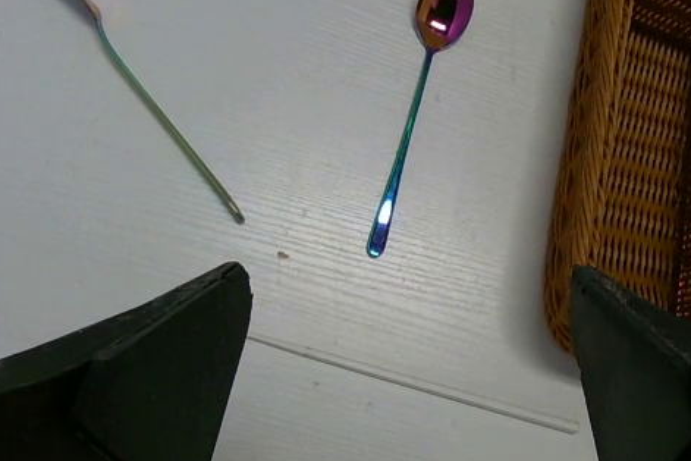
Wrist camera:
Question: Tell me the gap between the fingertips and the iridescent purple spoon. Answer in cm.
Answer: Approximately 30.5 cm.

